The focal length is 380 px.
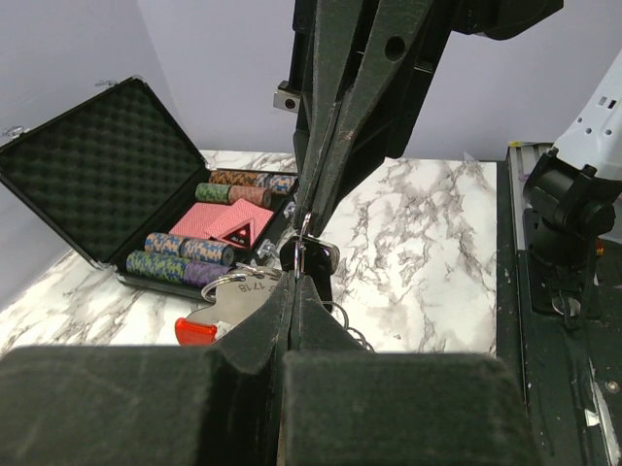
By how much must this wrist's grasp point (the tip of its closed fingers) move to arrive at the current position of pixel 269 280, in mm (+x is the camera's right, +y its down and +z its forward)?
(-12, -1, 13)

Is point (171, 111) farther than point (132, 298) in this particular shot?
Yes

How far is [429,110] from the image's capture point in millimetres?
734

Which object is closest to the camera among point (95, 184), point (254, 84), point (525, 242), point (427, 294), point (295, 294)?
point (295, 294)

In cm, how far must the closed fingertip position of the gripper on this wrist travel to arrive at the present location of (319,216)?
2.9

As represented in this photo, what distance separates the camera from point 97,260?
559 mm

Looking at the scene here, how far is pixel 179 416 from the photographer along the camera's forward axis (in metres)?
0.032

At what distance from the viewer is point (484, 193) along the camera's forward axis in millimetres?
637

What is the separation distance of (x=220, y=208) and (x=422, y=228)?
1.126ft

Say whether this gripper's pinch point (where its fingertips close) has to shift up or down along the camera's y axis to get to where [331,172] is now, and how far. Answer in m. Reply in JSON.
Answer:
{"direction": "up", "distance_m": 0.045}

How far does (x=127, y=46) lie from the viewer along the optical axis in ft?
2.504

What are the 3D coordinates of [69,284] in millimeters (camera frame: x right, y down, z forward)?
(-396, 77, 611)

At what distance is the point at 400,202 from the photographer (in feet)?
2.134

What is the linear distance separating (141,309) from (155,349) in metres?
0.573

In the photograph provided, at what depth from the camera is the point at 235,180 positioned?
70.0cm

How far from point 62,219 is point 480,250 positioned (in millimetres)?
597

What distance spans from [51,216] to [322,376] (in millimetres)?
619

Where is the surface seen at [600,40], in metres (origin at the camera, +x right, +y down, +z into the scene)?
(0.445, -0.307, 0.585)

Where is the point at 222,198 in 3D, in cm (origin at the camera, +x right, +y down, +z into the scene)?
(-16.2, -6.9, 67.4)

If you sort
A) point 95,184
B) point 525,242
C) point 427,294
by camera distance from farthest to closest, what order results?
1. point 95,184
2. point 525,242
3. point 427,294

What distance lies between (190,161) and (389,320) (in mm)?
496

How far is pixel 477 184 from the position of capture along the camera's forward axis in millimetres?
656

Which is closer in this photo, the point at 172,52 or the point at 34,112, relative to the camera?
the point at 34,112

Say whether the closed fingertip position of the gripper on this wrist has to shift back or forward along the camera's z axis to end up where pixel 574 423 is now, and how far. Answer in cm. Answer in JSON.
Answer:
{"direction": "forward", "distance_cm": 20.7}

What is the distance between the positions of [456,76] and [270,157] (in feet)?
1.315

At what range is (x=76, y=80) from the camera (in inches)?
26.48

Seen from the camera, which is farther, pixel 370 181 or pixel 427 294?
pixel 370 181
